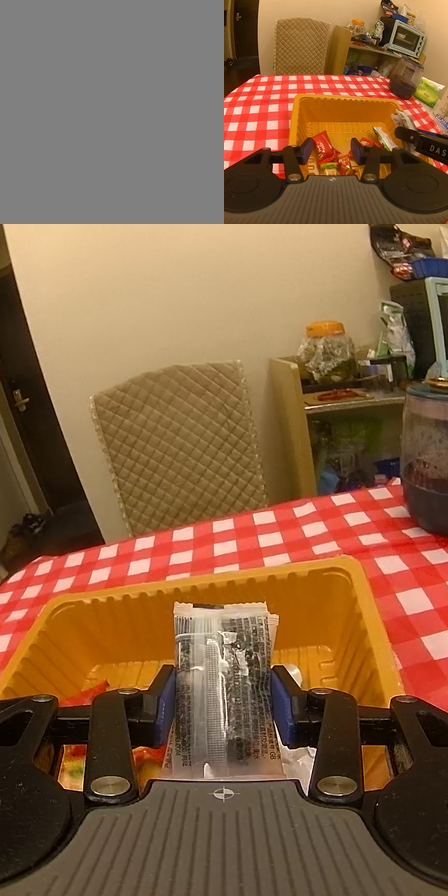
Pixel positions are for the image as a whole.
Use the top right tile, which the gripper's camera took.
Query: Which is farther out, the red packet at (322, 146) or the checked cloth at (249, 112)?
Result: The checked cloth.
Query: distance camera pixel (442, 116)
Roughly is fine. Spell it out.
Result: Forty-three centimetres.
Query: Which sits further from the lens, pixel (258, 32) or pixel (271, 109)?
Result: Pixel (258, 32).
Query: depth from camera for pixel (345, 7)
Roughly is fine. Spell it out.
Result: Ninety-one centimetres.
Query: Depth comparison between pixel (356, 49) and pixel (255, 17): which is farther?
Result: Pixel (255, 17).
